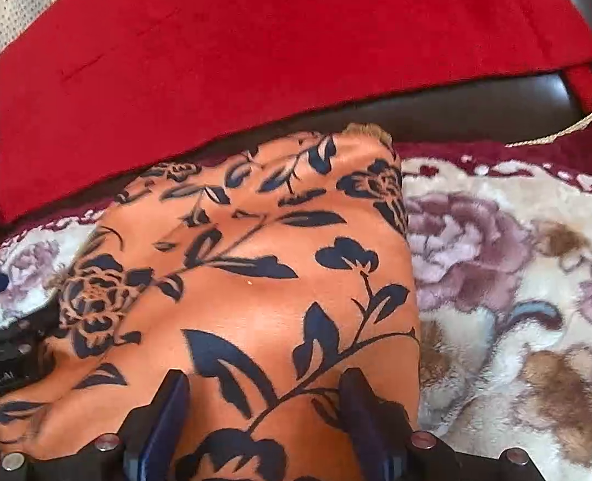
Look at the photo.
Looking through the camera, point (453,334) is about sixteen centimetres away.
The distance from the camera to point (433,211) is twenty-four centimetres.
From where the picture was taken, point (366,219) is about fifteen centimetres away.
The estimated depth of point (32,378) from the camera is eleven centimetres.
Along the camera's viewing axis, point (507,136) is thirty-two centimetres out.
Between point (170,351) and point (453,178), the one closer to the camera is point (170,351).
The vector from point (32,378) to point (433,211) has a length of twenty-seven centimetres.
